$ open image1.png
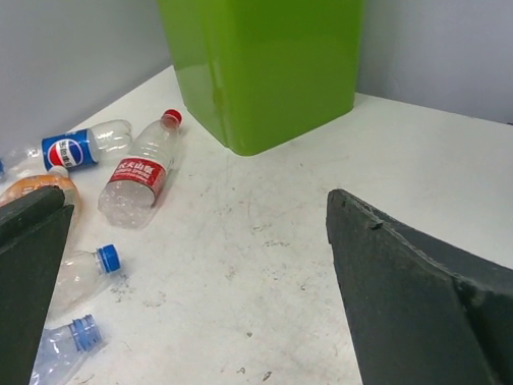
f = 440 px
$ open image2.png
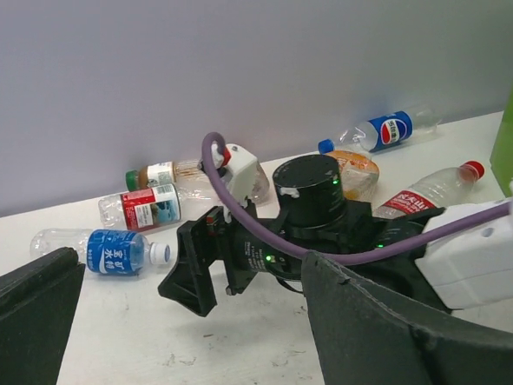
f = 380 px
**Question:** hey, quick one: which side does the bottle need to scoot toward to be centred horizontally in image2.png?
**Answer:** Right.

